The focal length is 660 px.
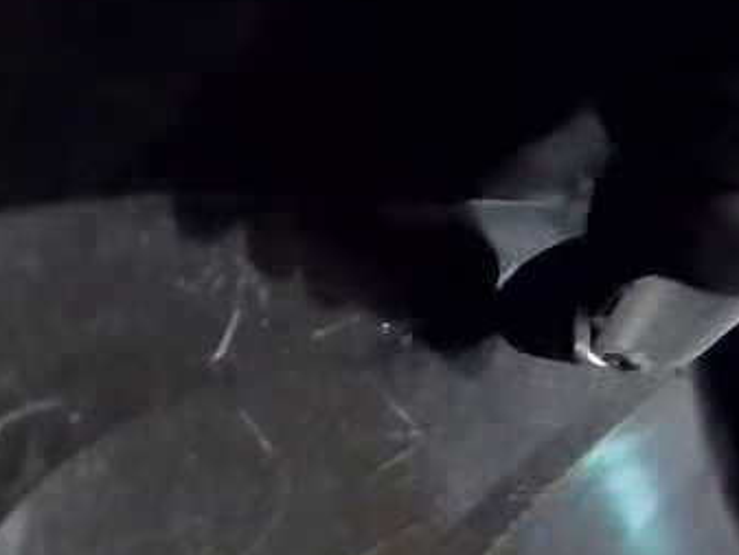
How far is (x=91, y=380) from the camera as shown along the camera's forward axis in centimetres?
7.8

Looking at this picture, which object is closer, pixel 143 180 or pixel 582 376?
pixel 143 180

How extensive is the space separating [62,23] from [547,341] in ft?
0.240

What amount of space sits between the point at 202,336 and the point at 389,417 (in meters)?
0.031

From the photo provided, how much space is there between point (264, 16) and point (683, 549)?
0.147 meters

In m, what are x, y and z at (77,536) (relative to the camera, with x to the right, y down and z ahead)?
(-0.034, 0.030, 0.075)

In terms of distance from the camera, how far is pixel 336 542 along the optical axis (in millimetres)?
94

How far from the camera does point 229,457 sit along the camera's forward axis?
86 millimetres

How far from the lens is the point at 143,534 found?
7.9cm

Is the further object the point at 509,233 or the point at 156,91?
the point at 509,233

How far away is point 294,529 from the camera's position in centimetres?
9.1

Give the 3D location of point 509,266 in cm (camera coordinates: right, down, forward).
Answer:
(2.3, -0.2, 11.0)

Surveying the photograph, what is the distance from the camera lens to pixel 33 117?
7.1 cm

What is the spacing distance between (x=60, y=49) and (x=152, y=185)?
0.72 inches

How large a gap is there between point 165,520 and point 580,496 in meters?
0.083

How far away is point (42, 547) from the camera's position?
0.073 m

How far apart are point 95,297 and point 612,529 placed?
110mm

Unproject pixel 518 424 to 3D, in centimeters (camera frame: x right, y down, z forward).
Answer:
(2.6, 2.6, 11.4)

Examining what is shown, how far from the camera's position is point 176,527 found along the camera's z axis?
3.22 inches

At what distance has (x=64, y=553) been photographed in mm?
74
